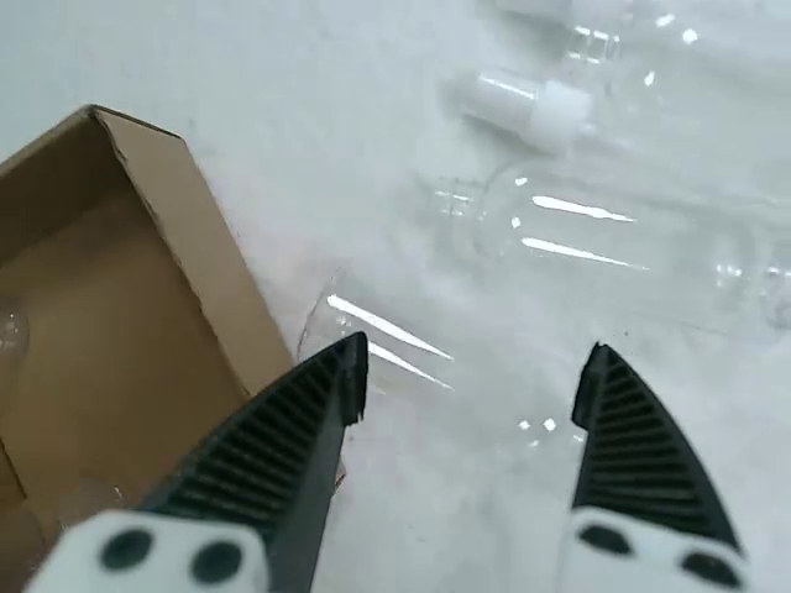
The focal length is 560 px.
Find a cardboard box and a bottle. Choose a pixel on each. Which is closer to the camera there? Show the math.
Cardboard box: pixel (155, 336), depth ≈ 26.0 cm
Bottle: pixel (619, 241), depth ≈ 21.7 cm
Depths: 21.7 < 26.0
Closer: bottle
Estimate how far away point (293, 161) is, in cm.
24.3
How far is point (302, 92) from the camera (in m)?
0.241
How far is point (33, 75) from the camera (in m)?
0.276
